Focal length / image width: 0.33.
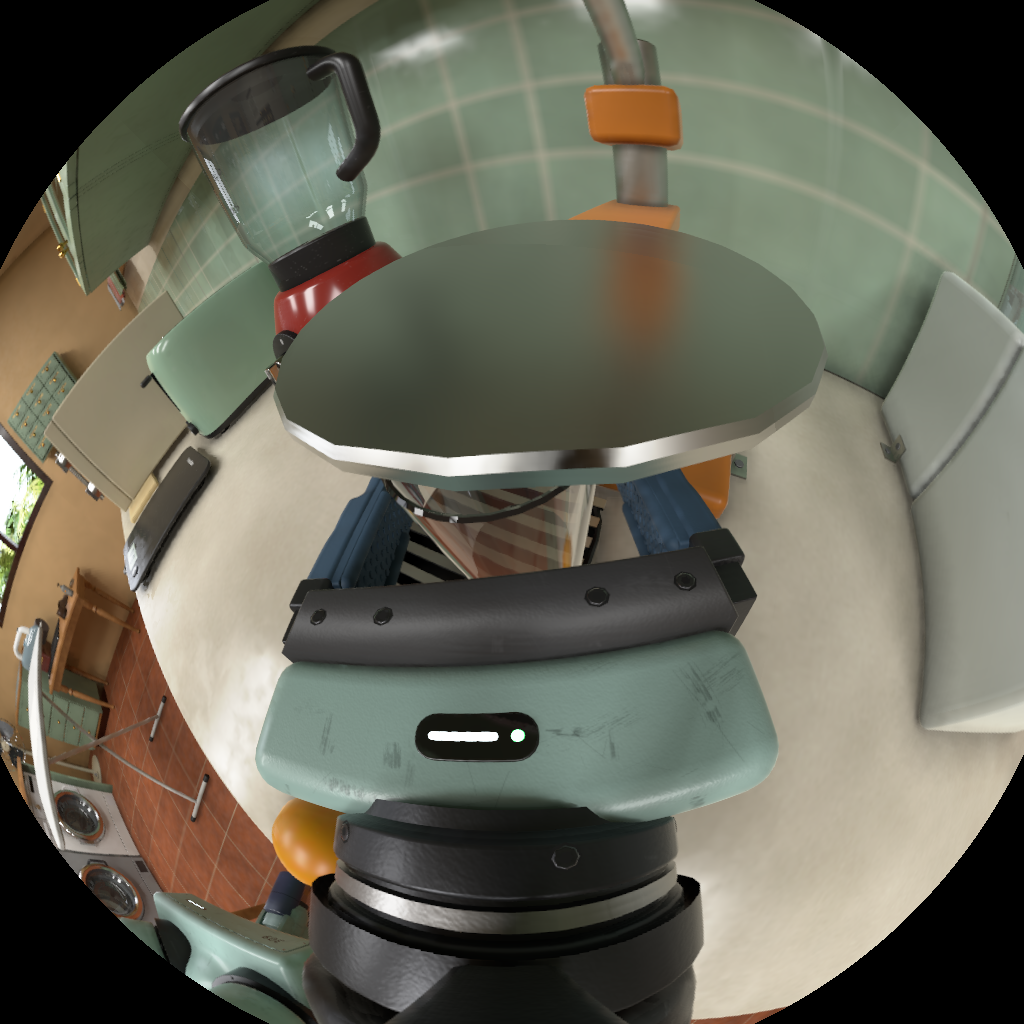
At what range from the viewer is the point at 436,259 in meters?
0.065

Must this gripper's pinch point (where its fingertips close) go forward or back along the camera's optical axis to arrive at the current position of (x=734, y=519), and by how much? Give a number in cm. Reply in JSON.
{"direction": "forward", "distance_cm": 4.2}

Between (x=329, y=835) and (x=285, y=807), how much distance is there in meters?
0.039

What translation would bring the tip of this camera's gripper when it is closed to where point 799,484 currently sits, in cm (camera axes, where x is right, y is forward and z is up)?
(22.2, 4.4, 0.0)

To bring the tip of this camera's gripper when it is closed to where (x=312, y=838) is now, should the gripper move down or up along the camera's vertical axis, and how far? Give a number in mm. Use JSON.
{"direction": "down", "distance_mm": 195}

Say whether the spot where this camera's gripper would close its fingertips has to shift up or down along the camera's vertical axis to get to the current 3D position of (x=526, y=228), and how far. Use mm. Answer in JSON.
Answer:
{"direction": "up", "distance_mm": 59}

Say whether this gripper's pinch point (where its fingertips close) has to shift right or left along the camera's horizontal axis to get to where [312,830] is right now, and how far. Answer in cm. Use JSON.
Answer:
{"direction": "left", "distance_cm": 10.5}

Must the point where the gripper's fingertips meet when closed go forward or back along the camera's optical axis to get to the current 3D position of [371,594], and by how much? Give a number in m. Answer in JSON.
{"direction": "back", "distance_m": 0.082}

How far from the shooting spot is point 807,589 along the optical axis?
157 millimetres

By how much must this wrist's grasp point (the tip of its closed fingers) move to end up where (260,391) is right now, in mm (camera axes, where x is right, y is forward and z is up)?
(-406, 273, 174)

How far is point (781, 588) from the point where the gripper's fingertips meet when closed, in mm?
183

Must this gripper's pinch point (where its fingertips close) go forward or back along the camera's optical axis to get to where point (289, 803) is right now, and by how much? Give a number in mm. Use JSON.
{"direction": "back", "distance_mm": 32}

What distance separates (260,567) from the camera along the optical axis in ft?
0.781

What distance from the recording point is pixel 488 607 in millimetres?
63

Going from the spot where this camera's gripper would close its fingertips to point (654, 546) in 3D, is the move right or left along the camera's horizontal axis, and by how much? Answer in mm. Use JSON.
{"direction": "right", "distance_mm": 47}

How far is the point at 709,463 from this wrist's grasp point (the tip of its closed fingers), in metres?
0.134

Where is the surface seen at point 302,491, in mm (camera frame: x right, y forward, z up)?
(-195, 277, 19)

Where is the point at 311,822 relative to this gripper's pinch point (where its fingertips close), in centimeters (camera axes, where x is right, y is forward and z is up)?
(-10.7, -4.5, -19.0)

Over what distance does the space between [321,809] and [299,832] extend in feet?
0.071

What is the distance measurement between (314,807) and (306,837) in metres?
0.022
